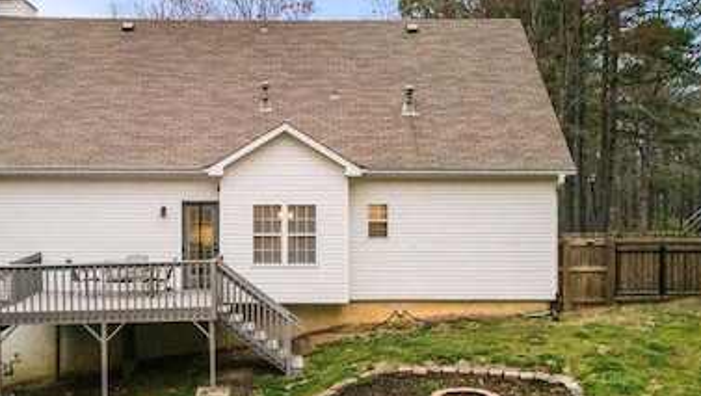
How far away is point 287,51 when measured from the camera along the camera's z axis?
63.1 ft

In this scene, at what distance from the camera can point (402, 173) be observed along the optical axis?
51.8ft

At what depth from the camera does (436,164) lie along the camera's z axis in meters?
15.9

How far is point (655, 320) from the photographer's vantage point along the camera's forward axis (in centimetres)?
1530

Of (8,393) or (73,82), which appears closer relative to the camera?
(8,393)

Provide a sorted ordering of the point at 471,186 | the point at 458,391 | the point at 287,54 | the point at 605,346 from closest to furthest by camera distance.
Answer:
1. the point at 458,391
2. the point at 605,346
3. the point at 471,186
4. the point at 287,54

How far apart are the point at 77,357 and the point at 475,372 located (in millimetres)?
8282

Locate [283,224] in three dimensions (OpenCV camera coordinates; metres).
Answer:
(-1.39, 0.54, 15.19)

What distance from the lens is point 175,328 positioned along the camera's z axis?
1569 cm

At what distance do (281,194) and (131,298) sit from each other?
375cm

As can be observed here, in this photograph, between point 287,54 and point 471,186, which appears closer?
point 471,186

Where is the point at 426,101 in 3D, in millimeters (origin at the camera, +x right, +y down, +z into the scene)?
(1778, -2289, 17874)

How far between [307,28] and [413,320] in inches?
340

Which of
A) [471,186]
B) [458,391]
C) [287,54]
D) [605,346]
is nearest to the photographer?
[458,391]

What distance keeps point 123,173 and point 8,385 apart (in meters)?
4.97

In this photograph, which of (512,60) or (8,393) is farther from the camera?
(512,60)

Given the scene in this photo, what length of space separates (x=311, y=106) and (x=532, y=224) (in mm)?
5634

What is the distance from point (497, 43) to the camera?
1997 centimetres

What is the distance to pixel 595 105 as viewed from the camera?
29.0 m

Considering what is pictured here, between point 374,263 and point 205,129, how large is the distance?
15.7 feet

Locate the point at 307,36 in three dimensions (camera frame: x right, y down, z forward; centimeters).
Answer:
(-116, -432, 1986)

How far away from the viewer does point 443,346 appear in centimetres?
1394

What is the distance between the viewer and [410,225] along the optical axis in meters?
16.1
